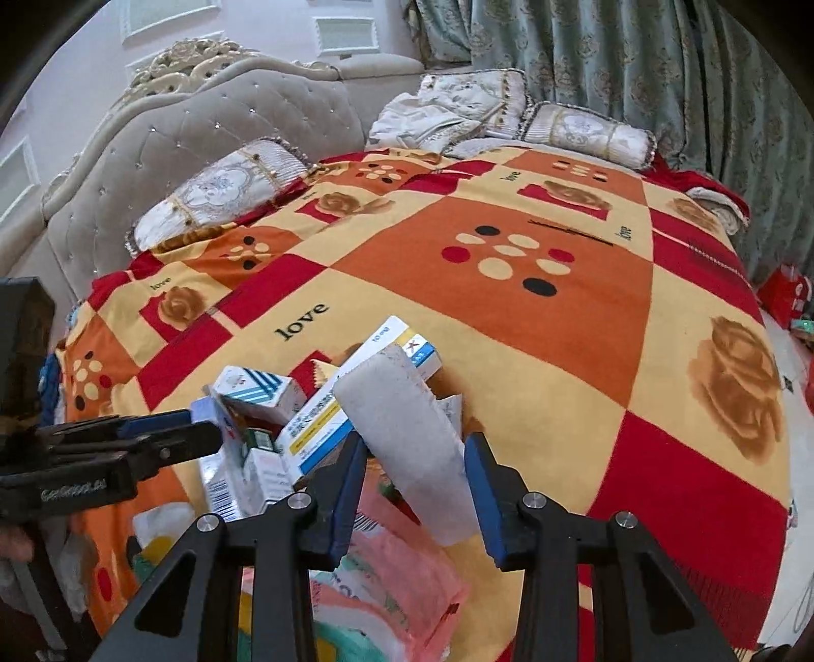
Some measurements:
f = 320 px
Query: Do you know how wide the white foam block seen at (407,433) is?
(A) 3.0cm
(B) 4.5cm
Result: A
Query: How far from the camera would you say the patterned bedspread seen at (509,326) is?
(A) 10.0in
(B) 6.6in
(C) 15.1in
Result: A
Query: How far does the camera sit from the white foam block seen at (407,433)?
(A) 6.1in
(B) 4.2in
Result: B
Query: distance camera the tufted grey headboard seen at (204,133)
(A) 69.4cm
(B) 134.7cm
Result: A
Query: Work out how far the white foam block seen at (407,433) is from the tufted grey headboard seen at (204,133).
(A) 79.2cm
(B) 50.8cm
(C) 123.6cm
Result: C
